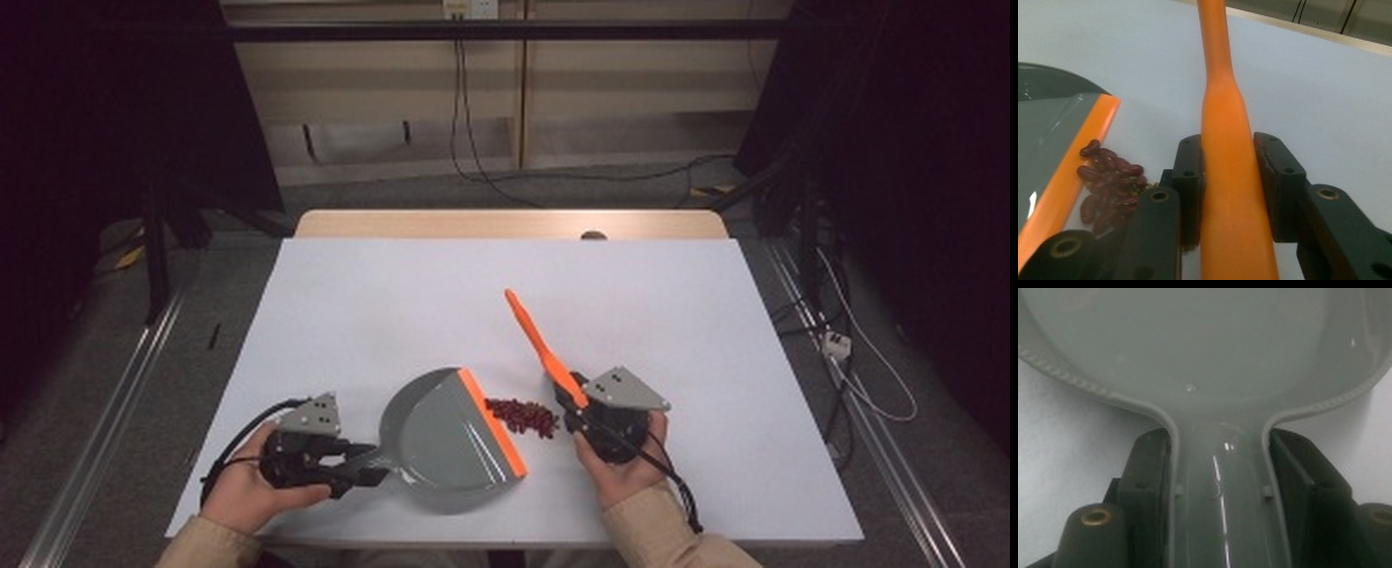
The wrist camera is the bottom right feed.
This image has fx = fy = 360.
(1) Could you check which is nearer to the camera, the dustpan @ 1182,328 or pixel 1158,555?
Solution: Pixel 1158,555.
(2) Could you check which is nearer to the camera, pixel 1274,333 or pixel 1133,380?
Solution: Pixel 1133,380.
(3) Could you check which is nearer to the camera, pixel 1029,415 or pixel 1287,317?
Solution: Pixel 1029,415.
(4) Could you check which is nearer to the camera, pixel 1133,375 or pixel 1292,293?
Solution: Pixel 1133,375.
(5) What's the straight distance from pixel 1158,555 over to the dustpan @ 1182,328? Give it in centimeters.
Solution: Approx. 11.7 centimetres.
